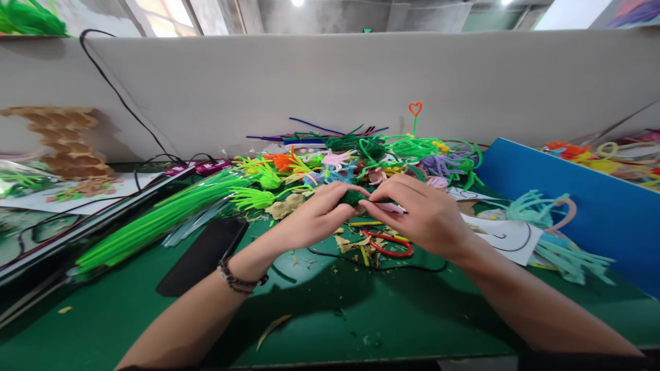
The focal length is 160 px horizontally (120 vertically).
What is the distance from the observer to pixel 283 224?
0.160 m

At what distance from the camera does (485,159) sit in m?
0.474

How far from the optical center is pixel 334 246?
12.08 inches

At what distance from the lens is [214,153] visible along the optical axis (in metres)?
0.612

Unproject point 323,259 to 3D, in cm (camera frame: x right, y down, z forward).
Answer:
(-0.2, 17.5, 28.7)

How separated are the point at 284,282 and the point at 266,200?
8.27 inches

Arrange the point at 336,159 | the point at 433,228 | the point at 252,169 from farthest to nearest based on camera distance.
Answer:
the point at 252,169 → the point at 336,159 → the point at 433,228

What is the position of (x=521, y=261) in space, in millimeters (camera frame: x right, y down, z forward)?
(322, 165, 267)

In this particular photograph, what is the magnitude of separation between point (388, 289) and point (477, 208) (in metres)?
0.330

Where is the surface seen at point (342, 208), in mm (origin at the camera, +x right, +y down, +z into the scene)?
(16, 30, 156)

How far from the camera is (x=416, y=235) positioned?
14.4 cm

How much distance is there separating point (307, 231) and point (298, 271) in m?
0.187

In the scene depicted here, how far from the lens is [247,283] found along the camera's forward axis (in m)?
0.161

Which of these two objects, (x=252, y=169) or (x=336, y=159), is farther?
(x=252, y=169)

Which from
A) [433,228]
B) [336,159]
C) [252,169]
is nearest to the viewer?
[433,228]

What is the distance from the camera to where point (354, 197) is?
18.2 centimetres

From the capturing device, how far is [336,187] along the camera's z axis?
186 millimetres

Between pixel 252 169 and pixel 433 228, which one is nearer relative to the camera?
pixel 433 228

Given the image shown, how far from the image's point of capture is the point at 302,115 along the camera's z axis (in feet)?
4.998

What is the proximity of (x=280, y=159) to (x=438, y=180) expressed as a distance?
40.7 cm

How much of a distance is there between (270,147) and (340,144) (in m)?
0.248

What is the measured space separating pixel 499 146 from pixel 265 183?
2.111ft
